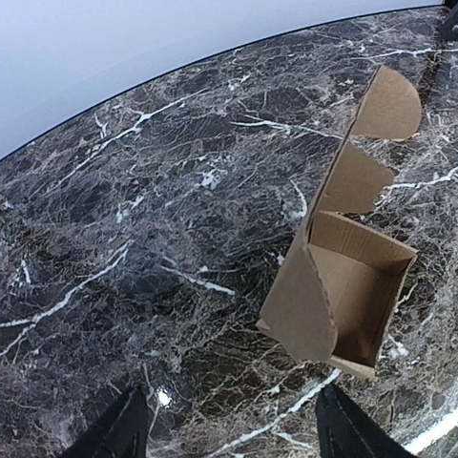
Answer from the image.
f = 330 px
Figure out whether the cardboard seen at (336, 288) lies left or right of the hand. Should be right.
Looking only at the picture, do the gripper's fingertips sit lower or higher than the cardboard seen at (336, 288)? The gripper's fingertips are lower in the picture.
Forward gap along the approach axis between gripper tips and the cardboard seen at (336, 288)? 19 centimetres ahead.
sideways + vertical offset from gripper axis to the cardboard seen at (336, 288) It's 10 centimetres to the right and 9 centimetres down in the gripper's frame.
